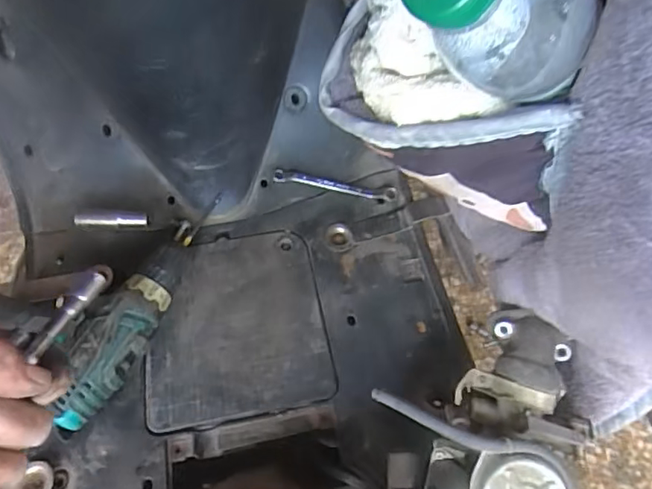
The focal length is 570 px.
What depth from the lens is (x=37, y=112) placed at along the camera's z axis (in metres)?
0.61

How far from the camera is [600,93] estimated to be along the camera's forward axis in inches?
9.00

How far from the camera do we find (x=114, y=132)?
2.021 feet

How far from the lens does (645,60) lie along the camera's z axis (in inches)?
7.78

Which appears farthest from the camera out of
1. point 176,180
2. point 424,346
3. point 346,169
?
point 346,169

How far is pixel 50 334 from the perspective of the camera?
1.003 feet

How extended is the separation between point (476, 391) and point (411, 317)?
141mm

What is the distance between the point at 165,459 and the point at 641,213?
0.41m

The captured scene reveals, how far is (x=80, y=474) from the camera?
0.48 m

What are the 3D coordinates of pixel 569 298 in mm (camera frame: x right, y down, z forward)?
(147, 33, 343)

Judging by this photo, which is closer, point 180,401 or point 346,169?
point 180,401

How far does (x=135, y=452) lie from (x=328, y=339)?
19.7 cm

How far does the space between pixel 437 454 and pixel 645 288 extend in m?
0.19

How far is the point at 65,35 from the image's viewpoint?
20.61 inches

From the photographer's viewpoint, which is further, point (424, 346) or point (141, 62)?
point (424, 346)

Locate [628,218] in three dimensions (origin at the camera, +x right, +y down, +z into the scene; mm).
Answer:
(130, -11, 243)

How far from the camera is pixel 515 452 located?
366mm

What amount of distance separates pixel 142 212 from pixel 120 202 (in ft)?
0.12

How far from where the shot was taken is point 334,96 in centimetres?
33.0

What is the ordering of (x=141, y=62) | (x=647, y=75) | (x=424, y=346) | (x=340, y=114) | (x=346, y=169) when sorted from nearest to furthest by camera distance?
1. (x=647, y=75)
2. (x=340, y=114)
3. (x=141, y=62)
4. (x=424, y=346)
5. (x=346, y=169)

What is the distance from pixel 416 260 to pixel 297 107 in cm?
21.9

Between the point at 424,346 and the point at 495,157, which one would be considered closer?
the point at 495,157

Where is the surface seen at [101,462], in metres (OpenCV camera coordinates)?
(-0.191, 0.186, 0.482)
